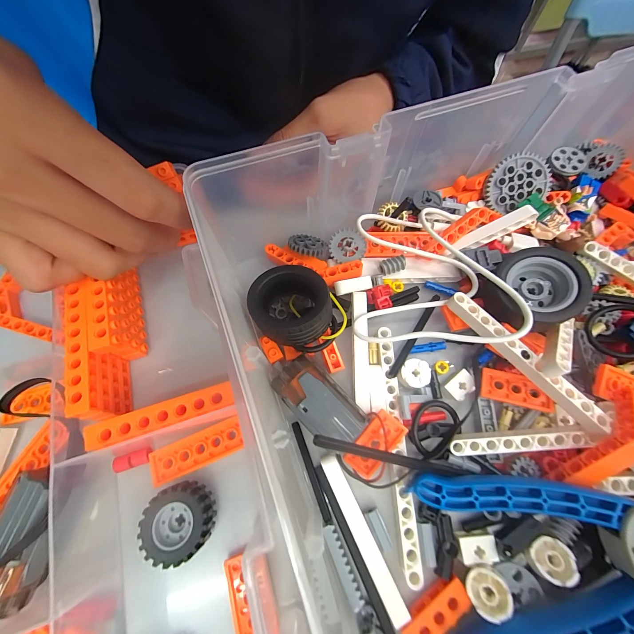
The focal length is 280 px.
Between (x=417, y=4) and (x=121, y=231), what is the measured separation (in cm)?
26.0

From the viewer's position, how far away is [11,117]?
0.091 metres

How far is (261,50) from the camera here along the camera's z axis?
188 millimetres

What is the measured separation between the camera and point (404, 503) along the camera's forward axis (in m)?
0.130

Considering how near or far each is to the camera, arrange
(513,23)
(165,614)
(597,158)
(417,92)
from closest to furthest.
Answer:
(165,614) → (597,158) → (417,92) → (513,23)

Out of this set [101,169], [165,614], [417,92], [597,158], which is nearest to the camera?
[101,169]

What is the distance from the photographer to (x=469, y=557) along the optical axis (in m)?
0.123

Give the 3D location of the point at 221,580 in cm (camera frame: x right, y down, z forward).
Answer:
(-4.4, 12.1, 12.6)

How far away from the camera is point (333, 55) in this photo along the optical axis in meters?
0.205

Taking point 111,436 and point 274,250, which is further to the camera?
point 274,250

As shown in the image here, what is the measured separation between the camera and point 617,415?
0.123m

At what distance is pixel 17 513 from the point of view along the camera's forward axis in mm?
115

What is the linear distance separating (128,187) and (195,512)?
139mm

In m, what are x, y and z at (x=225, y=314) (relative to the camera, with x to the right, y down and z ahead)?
(-0.033, -0.001, 0.100)

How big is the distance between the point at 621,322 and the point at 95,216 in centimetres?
26.3

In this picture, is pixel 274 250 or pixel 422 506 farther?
pixel 274 250

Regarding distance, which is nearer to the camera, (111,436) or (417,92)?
(111,436)

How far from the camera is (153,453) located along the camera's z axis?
5.43 inches

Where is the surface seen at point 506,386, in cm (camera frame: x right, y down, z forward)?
(10.0, 3.7, 14.5)

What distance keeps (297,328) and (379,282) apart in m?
0.065

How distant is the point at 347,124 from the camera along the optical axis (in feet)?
0.659

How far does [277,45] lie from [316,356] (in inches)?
8.27

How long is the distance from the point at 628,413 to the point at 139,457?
226mm
